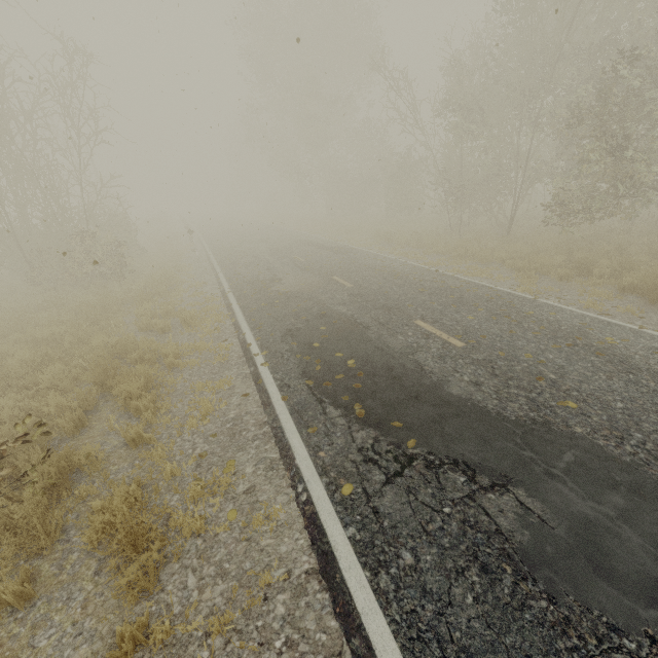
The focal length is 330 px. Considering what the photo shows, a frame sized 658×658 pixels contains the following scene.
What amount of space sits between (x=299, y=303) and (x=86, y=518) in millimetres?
6738

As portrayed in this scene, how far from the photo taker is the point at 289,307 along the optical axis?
30.7 feet

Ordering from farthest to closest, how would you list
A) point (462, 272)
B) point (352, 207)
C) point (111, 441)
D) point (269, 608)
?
1. point (352, 207)
2. point (462, 272)
3. point (111, 441)
4. point (269, 608)

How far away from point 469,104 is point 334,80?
21.7 metres

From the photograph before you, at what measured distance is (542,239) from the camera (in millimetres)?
14914

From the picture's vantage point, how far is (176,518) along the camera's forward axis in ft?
11.8

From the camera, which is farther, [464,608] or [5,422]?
[5,422]

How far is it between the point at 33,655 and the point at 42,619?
0.92 feet

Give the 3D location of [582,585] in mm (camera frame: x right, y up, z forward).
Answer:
(2024, -2048, 2627)

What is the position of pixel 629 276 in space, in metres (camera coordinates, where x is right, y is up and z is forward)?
(8.46, 1.49, 9.26)

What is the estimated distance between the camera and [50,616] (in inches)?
117

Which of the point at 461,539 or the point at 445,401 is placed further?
the point at 445,401

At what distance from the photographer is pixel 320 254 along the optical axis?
52.8ft

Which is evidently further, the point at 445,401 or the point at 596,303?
the point at 596,303

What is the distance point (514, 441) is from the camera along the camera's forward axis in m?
4.03

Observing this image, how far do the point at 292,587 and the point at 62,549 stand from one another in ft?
8.52

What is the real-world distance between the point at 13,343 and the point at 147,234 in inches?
1069

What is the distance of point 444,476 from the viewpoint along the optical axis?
3697 millimetres

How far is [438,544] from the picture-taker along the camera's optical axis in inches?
120

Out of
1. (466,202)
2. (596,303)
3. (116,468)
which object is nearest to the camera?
(116,468)

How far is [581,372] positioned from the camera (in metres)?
5.23
